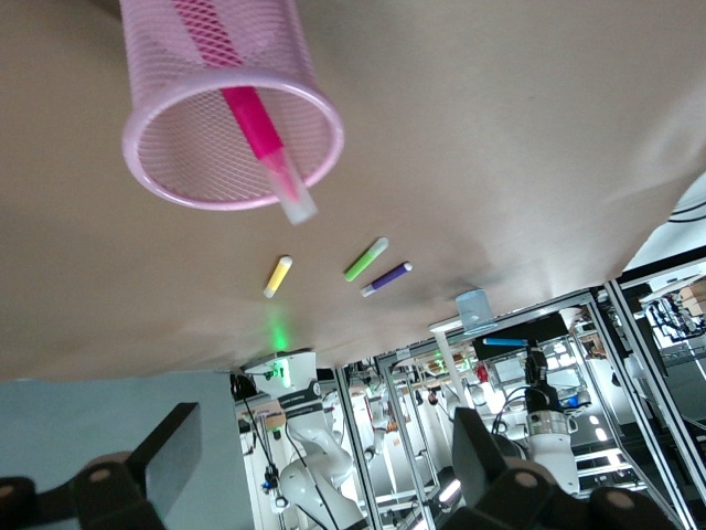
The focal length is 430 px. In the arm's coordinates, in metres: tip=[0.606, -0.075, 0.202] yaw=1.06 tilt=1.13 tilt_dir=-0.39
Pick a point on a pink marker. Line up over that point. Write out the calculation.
Pink marker: pixel (273, 162)
Going straight down, the gripper lands at: (271, 186)
Error right in the image ≈ 0.004 m
Error up in the image ≈ 0.009 m
Image right, in the arm's axes = (cos(yaw), sin(yaw)) = (cos(1.06), sin(1.06)) = (0.489, 0.872)
Image up, in the arm's axes = (-sin(yaw), cos(yaw)) = (-0.872, 0.489)
Move = error right * image right + error up * image up = 0.004 * (0.489, 0.872) + 0.009 * (-0.872, 0.489) = (-0.006, 0.008) m
Target = tip + move = (0.606, -0.075) + (-0.006, 0.008) = (0.600, -0.067) m
Distance to move = sqrt((-0.006)^2 + 0.008^2) = 0.010 m
Lined up before moving (within 0.02 m)? 0.010 < 0.02, so yes
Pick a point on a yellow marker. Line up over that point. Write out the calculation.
Yellow marker: pixel (285, 262)
Going straight down, the gripper lands at: (271, 186)
Error right in the image ≈ -0.027 m (as if seen from straight overhead; perspective puts the point's pixel right of the landing spot)
Error up in the image ≈ -0.336 m
Image right, in the arm's axes = (cos(yaw), sin(yaw)) = (cos(1.06), sin(1.06)) = (0.489, 0.872)
Image up, in the arm's axes = (-sin(yaw), cos(yaw)) = (-0.872, 0.489)
Move = error right * image right + error up * image up = -0.027 * (0.489, 0.872) + (-0.336) * (-0.872, 0.489) = (0.280, -0.188) m
Target = tip + move = (0.606, -0.075) + (0.280, -0.188) = (0.886, -0.263) m
Distance to move = sqrt(0.280^2 + (-0.188)^2) = 0.337 m
Lined up before moving (within 0.02 m)? 0.337 >= 0.02, so no
